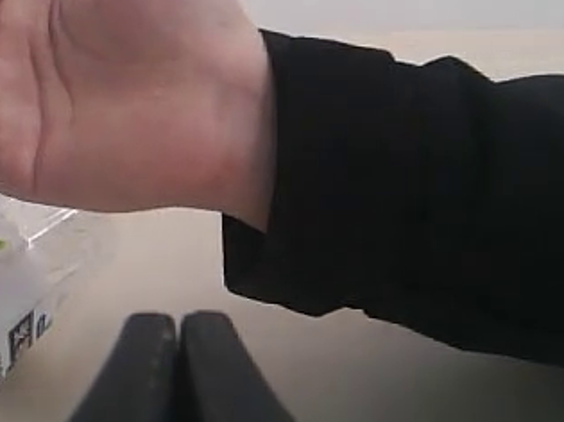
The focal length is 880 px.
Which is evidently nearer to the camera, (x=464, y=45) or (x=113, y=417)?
(x=113, y=417)

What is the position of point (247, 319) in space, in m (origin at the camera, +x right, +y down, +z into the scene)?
(-0.016, 0.051, 0.422)

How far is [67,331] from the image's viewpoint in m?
0.404

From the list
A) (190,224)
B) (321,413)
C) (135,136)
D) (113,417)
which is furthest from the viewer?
(190,224)

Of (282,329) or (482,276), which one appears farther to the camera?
(282,329)

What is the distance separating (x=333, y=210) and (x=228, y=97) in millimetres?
45

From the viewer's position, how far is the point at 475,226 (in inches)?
10.36

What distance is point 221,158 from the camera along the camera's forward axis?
0.255m

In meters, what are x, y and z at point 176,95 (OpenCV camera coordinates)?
(-0.030, -0.033, 0.250)

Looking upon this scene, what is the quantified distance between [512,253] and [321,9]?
17.77 inches

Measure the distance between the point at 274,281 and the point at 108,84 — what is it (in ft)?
0.258

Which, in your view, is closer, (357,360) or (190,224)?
(357,360)

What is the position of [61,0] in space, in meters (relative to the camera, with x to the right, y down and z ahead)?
(-0.066, -0.063, 0.258)

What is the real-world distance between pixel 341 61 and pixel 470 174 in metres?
0.049

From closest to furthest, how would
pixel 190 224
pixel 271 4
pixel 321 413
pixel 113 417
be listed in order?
pixel 113 417 → pixel 321 413 → pixel 190 224 → pixel 271 4

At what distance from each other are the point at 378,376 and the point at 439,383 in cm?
2.6

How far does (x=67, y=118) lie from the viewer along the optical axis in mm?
254

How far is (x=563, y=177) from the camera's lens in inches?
10.37

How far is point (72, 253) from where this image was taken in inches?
15.71

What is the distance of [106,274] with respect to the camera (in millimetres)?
439

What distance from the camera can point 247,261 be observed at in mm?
282

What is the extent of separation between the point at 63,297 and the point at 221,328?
0.292m

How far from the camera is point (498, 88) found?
0.277m
